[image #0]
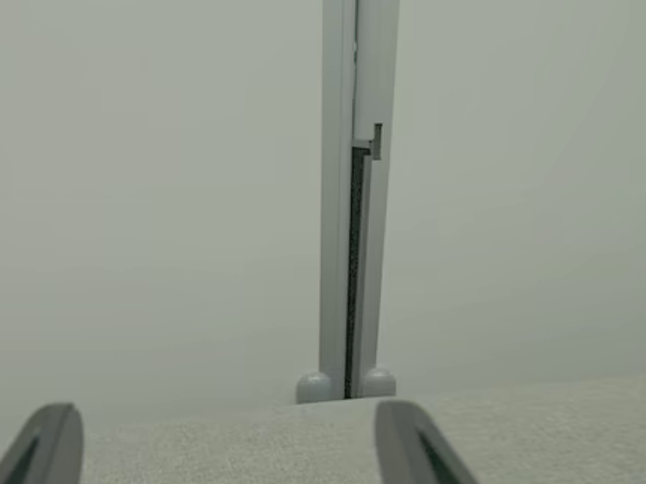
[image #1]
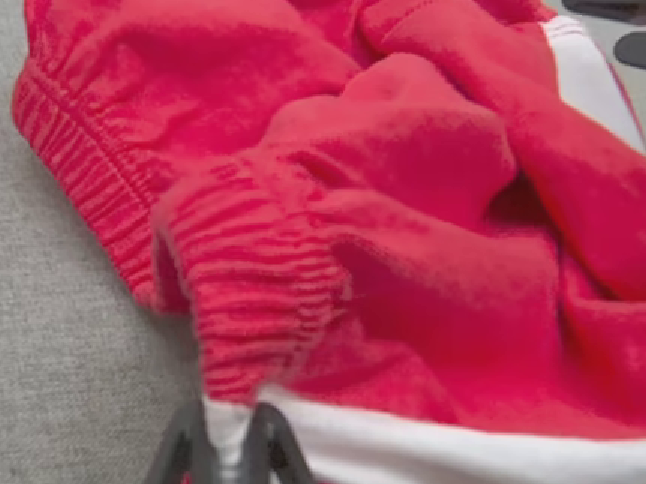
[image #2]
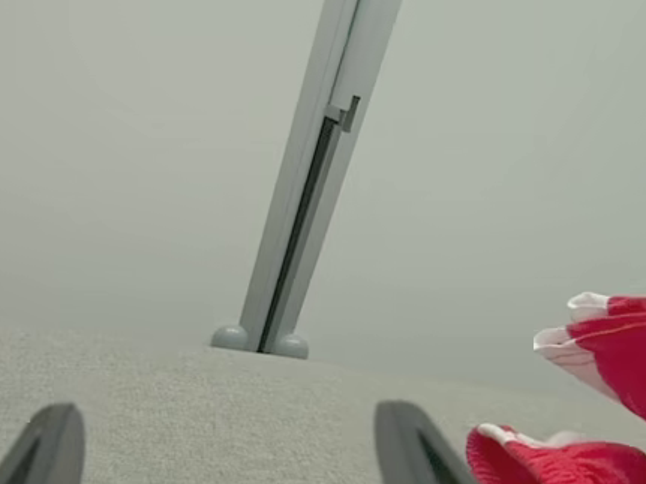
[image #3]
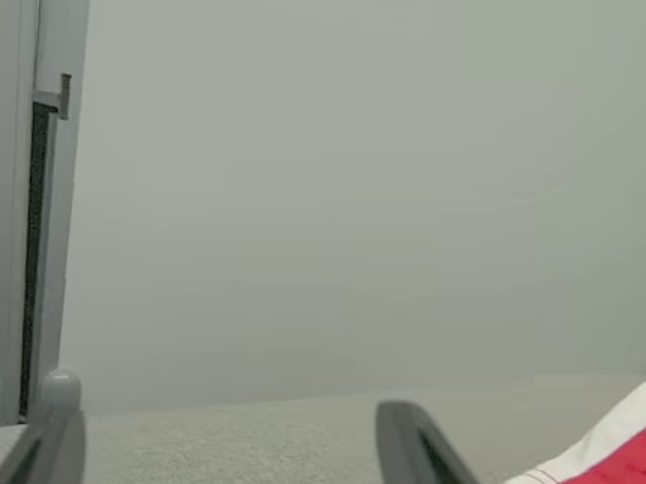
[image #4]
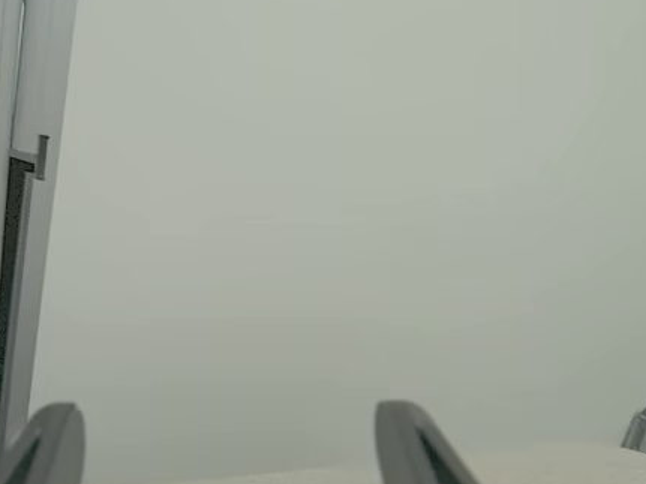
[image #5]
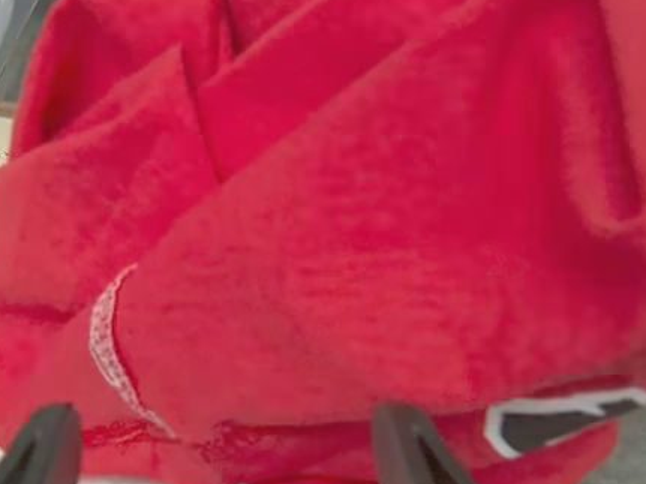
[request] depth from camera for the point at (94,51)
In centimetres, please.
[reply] around 15.3 centimeters
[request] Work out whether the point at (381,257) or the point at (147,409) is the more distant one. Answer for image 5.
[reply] the point at (147,409)
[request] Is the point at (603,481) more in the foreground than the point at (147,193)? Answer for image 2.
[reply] yes
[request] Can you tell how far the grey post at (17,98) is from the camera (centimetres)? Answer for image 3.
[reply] around 57.7 centimeters
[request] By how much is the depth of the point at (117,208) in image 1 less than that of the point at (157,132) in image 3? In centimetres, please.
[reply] 47.2 centimeters
